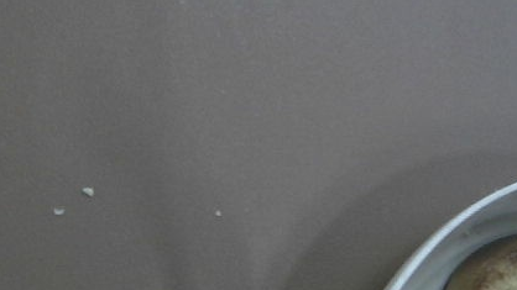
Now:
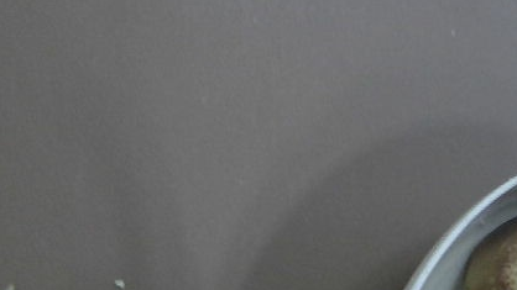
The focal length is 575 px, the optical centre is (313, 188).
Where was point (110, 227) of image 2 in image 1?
[88, 157]
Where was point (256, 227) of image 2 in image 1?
[245, 163]
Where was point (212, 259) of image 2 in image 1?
[198, 195]
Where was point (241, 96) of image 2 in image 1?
[229, 25]
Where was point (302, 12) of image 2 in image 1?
out of view
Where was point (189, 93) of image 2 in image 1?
[173, 18]
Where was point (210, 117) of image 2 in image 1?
[196, 45]
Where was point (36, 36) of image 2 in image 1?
out of view
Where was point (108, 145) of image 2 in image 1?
[85, 69]
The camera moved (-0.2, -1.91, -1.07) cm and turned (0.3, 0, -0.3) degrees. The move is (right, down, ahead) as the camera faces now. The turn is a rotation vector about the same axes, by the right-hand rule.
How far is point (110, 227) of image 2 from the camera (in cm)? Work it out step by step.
In image 1: (88, 157)
Lens distortion: small
Corrected for the turn = (88, 157) rotated by (-0.3, 0, 0.3) degrees = (88, 159)
Parallax in y = 159 - 227 = -68 px
Pixels from centre = 159 - 188 = -29 px
Depth = (focal length * move down - pixels from centre * move ahead) / parallax = (575 * (-1.91) - (-29) * (-1.07)) / (-68) = (-1098.25 - 31.03) / (-68) = -1129.28 / (-68) = 16.6 cm
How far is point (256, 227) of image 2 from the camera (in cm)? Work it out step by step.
In image 1: (245, 163)
Lens distortion: small
Corrected for the turn = (245, 163) rotated by (-0.3, 0, 0.3) degrees = (245, 166)
Parallax in y = 166 - 227 = -61 px
Pixels from centre = 166 - 188 = -22 px
Depth = (focal length * move down - pixels from centre * move ahead) / parallax = (575 * (-1.91) - (-22) * (-1.07)) / (-61) = (-1098.25 - 23.54) / (-61) = -1121.79 / (-61) = 18.4 cm
